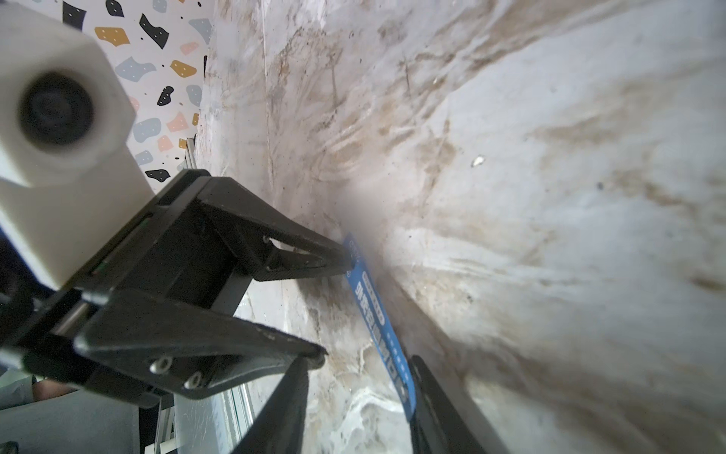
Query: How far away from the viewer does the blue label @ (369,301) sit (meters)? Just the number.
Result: 0.120
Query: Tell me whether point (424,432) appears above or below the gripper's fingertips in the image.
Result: below
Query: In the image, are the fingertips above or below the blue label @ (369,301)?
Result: below
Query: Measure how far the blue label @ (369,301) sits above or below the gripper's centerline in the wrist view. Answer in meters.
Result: up by 0.005
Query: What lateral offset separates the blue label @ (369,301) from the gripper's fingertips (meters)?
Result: right by 0.005
